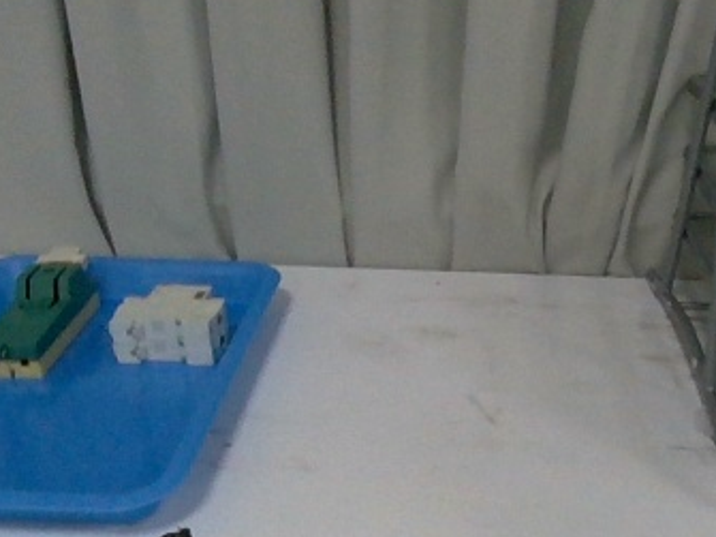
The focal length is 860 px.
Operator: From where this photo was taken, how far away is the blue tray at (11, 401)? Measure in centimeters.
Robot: 59.5
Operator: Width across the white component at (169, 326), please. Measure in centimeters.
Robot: 8.4
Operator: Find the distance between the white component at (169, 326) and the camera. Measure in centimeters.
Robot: 62.8
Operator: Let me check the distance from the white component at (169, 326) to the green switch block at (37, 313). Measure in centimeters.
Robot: 10.7
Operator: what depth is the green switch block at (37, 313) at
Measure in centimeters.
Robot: 64.2
